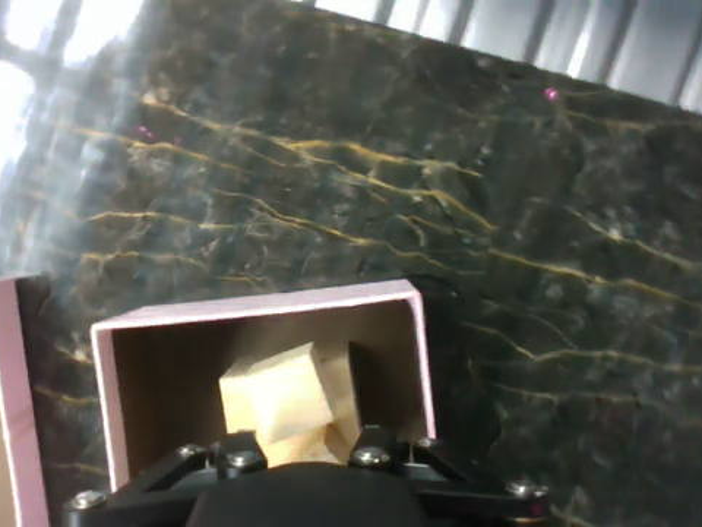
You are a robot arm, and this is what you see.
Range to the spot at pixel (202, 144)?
The spot at pixel (202, 144) has a depth from the camera of 35.4 cm.
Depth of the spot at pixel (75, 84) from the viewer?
In this image, the depth of the spot at pixel (75, 84) is roughly 35.4 cm.
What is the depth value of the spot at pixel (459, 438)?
The distance between the lens and the spot at pixel (459, 438) is 35.7 cm.
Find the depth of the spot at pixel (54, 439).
The spot at pixel (54, 439) is at a depth of 36.1 cm.
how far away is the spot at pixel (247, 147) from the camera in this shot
From where the picture was taken, the spot at pixel (247, 147) is about 35.4 cm away.
